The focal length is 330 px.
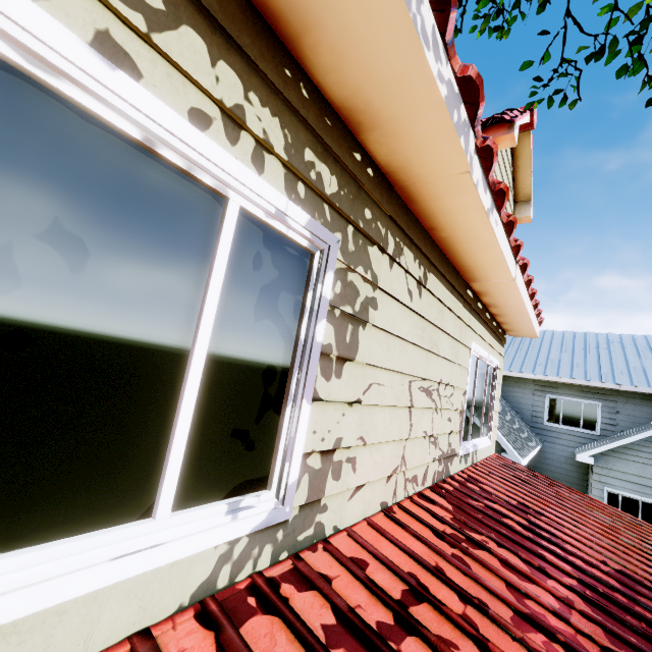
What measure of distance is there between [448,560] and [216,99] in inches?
102

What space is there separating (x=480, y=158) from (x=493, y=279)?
161 centimetres

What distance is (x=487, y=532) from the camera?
2514 millimetres

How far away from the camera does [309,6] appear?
1.20 metres

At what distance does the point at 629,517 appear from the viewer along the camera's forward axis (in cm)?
465

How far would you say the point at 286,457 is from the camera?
59.5 inches

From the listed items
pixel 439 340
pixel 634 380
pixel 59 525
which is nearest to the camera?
pixel 59 525

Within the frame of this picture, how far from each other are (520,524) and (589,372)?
50.7 ft

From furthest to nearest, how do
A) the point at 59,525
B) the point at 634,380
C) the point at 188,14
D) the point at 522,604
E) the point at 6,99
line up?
1. the point at 634,380
2. the point at 522,604
3. the point at 188,14
4. the point at 59,525
5. the point at 6,99

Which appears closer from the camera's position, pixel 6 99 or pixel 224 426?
pixel 6 99

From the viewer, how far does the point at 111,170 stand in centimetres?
93

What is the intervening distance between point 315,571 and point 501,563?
145 cm

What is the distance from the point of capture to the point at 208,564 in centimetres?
120

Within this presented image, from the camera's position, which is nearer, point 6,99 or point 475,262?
point 6,99

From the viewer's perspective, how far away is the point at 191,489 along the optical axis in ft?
3.89

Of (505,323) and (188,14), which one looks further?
(505,323)

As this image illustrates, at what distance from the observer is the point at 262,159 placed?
130 cm

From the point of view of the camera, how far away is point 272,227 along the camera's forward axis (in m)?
1.42

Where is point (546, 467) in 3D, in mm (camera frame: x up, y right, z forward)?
(-6384, 9979, 14750)

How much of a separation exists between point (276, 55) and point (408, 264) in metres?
1.52

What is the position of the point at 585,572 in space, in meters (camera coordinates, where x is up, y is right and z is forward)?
(-1.84, 1.94, 2.44)

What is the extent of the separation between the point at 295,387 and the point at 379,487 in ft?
4.00

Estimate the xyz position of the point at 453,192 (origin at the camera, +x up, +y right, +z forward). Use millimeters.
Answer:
(882, 842, 2146)
